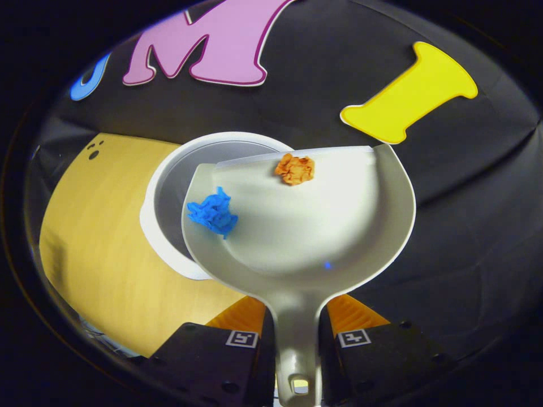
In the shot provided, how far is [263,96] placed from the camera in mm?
202

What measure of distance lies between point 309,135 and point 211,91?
168 millimetres

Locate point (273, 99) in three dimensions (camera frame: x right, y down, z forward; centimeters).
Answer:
(-0.2, -15.6, 20.5)

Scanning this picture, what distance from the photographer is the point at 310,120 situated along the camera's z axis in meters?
0.23

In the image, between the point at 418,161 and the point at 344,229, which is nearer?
the point at 344,229

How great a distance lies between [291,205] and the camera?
160 mm

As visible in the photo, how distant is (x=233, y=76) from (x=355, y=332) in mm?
291

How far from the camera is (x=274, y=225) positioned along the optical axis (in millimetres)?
159

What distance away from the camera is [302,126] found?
0.24 meters

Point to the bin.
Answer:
(169,186)

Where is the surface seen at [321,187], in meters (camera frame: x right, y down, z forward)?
(0.044, -0.016, 0.157)

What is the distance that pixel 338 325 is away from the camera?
7.4 cm

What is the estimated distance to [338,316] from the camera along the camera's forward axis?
8.2 cm

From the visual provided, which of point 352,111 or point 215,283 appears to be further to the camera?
point 215,283

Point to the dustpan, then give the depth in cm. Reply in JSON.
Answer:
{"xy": [328, 226], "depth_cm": 14.7}

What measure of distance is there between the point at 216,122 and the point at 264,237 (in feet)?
0.77

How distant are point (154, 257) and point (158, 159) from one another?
30.0 cm

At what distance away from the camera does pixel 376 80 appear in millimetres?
132

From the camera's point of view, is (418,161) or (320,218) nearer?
(320,218)
